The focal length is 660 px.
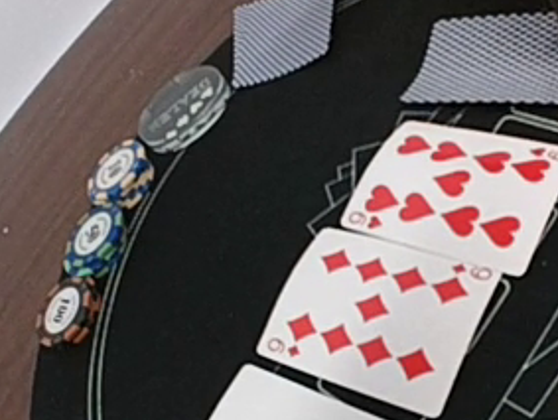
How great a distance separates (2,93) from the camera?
58.1 centimetres

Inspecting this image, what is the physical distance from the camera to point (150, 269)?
0.329 metres

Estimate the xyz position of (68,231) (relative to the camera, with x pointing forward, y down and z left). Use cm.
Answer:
(39.7, 1.0, 13.0)

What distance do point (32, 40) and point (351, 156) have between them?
41.4cm

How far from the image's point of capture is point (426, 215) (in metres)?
0.257

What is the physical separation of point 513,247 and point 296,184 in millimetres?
115

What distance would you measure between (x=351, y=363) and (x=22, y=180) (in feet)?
1.097

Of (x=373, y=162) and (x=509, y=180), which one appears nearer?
(x=509, y=180)

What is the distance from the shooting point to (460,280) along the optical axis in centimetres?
23.3

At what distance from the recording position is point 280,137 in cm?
33.8

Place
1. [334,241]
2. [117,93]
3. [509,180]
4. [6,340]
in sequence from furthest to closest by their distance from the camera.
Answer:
[117,93]
[6,340]
[334,241]
[509,180]

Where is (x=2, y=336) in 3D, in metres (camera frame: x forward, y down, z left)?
(0.377, 0.069, 0.169)

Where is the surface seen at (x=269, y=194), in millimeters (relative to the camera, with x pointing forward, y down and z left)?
(317, -7, 5)

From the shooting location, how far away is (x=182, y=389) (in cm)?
27.3

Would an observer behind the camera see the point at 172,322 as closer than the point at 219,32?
Yes

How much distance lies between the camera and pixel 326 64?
35.7 centimetres

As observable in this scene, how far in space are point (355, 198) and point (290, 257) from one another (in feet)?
0.123

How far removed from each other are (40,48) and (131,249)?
0.337 meters

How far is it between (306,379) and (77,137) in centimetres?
29.3

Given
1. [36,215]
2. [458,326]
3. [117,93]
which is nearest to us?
[458,326]

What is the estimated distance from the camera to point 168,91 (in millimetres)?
405

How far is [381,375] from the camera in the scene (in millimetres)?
227

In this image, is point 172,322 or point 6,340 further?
point 6,340
